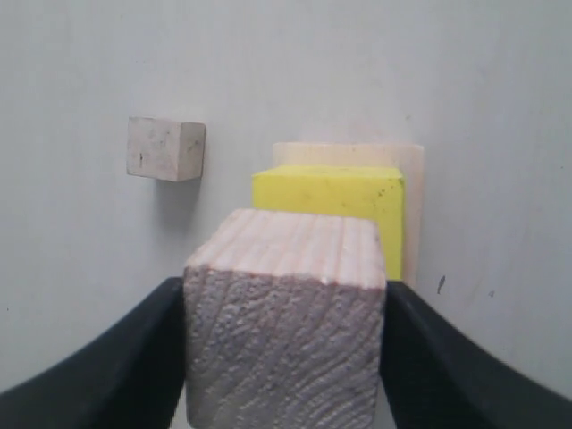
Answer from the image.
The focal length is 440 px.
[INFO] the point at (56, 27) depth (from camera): 13.4 in.
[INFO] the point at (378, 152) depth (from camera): 8.9 in.
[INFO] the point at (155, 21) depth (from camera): 12.7 in.
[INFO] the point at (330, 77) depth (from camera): 11.8 in.
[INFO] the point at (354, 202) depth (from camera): 6.6 in.
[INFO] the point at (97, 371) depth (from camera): 2.8 in.
